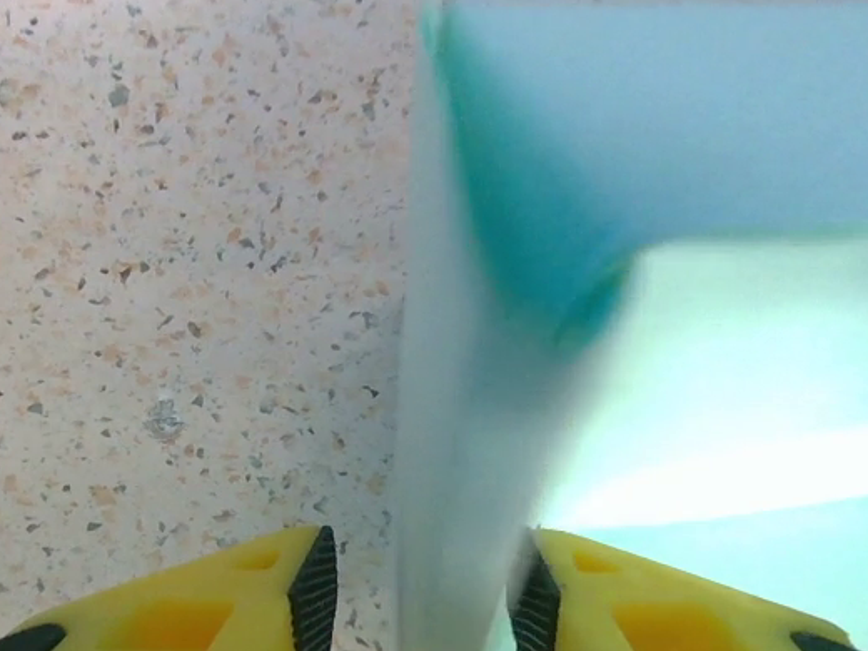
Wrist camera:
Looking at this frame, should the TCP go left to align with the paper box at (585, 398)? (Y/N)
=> N
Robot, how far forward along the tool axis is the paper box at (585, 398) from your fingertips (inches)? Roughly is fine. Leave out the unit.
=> 2
